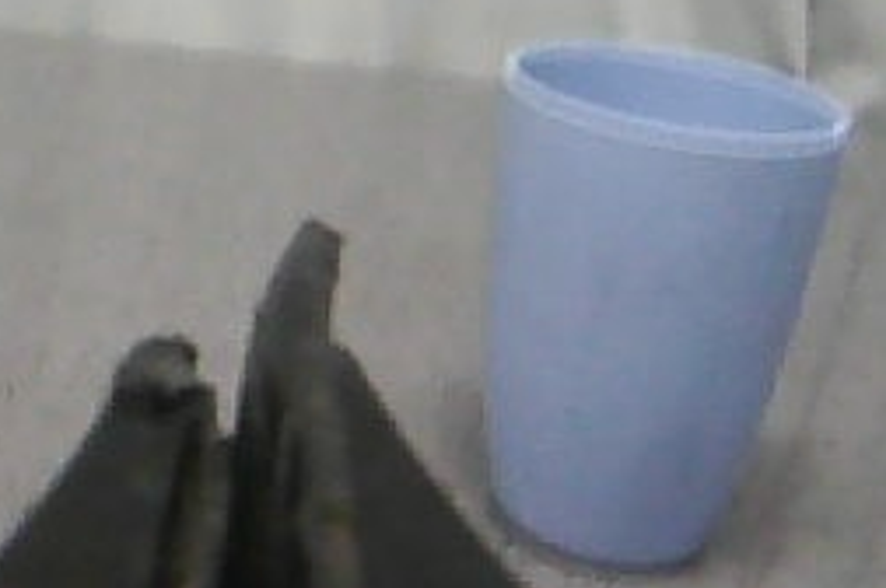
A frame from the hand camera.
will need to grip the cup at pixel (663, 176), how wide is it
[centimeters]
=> 6.7 cm
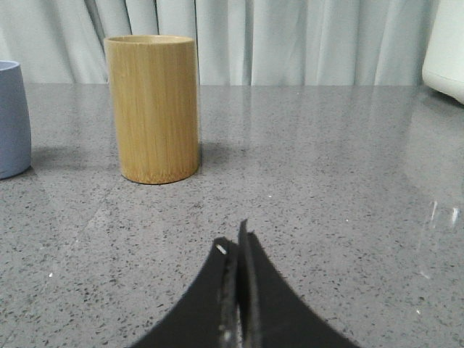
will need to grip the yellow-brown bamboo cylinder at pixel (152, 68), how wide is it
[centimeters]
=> 7.7 cm
